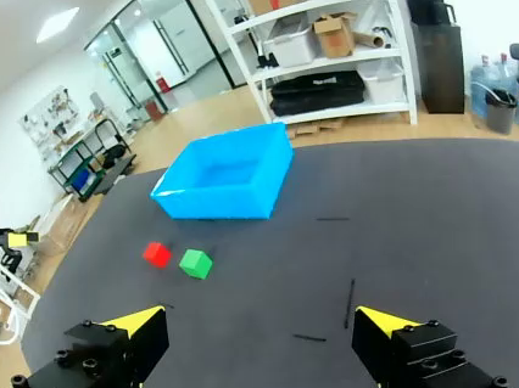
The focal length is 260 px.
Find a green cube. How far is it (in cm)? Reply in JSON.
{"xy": [197, 264], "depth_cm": 34.9}
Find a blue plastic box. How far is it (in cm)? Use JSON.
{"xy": [227, 175], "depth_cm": 51.2}
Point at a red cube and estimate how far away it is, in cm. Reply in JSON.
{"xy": [156, 254], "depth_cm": 39.8}
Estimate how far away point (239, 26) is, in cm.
133.2
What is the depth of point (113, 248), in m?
0.512
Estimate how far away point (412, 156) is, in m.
0.362
